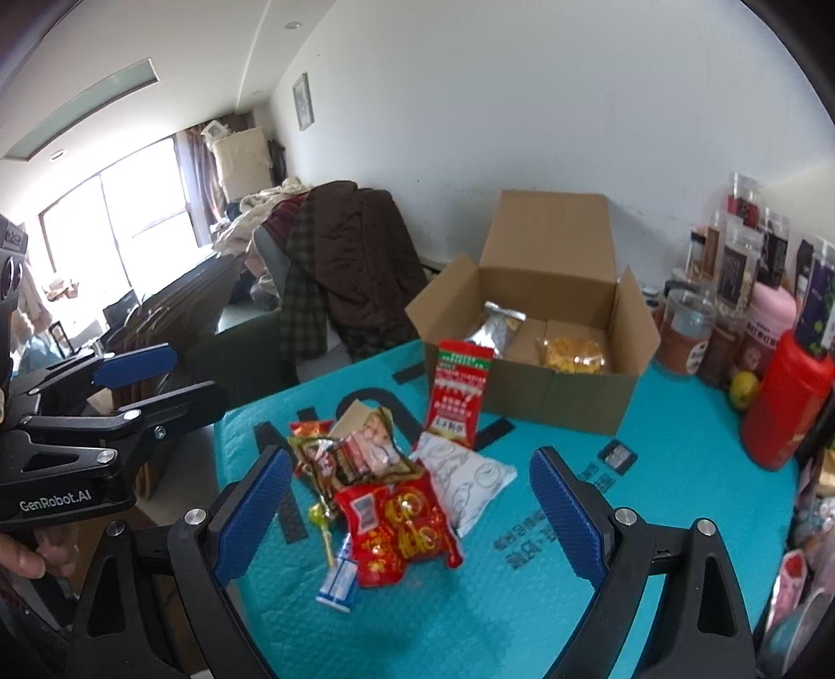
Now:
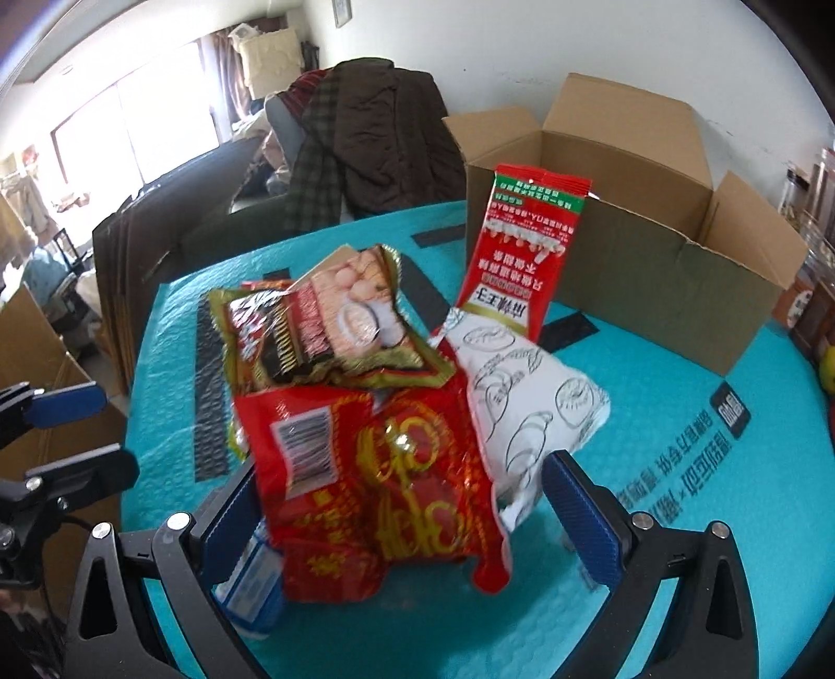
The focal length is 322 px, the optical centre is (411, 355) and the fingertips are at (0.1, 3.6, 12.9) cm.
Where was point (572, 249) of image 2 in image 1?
[487, 389]
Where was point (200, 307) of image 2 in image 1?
[257, 436]
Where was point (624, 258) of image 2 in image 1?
[521, 386]
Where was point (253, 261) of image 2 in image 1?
[285, 401]
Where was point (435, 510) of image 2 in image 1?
[423, 530]
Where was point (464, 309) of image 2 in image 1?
[429, 431]
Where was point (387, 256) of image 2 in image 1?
[385, 416]
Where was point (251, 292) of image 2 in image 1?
[316, 441]
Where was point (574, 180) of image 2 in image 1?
[485, 348]
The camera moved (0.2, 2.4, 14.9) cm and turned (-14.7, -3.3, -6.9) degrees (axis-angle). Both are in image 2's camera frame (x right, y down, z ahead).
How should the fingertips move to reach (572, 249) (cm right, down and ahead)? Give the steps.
In image 1: (487, 389)
Lens distortion: too large to triangulate
Depth ≈ 17.4 cm
Right of the camera ≈ 10.0 cm
Down from the camera ≈ -6.6 cm
Offset = (right, down, depth) - fingertips = (10.0, -6.6, 17.4) - (0.1, 3.6, 12.9) = (9.9, -10.2, 4.5) cm
Would the fingertips close on that exact spot? no
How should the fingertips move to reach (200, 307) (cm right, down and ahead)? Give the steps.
In image 1: (257, 436)
Lens distortion: too large to triangulate
Depth ≈ 22.6 cm
Right of the camera ≈ -17.7 cm
Down from the camera ≈ -4.1 cm
Offset = (right, down, depth) - fingertips = (-17.7, -4.1, 22.6) - (0.1, 3.6, 12.9) = (-17.8, -7.7, 9.7) cm
Would the fingertips close on that exact spot? no
